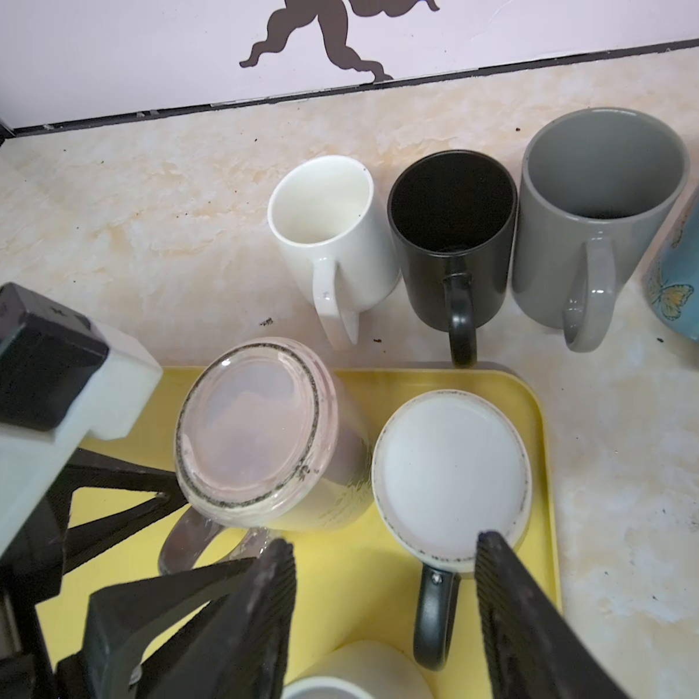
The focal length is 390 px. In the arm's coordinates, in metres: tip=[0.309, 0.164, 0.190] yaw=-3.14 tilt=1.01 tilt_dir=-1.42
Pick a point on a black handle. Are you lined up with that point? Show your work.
Black handle: pixel (436, 618)
Where the gripper would land if lowered straight down: (421, 562)
Gap right in the image ~ 0.000 m
Gap up in the image ~ -0.021 m
Image right, in the arm's axes = (cos(yaw), sin(yaw)) = (cos(-3.14), sin(-3.14)) = (-1.000, -0.002)
Image up, in the arm's axes = (-sin(yaw), cos(yaw)) = (0.002, -1.000)
Move = gap right * image right + gap up * image up = 0.000 * (-1.000, -0.002) + (-0.021) * (0.002, -1.000) = (0.000, 0.021) m
New position = tip + move = (0.309, 0.164) + (0.000, 0.021) = (0.309, 0.185) m
Length of the move = sqrt(0.000**2 + 0.021**2) = 0.021 m
Lined up (within 0.02 m)? 0.021 >= 0.02, so no
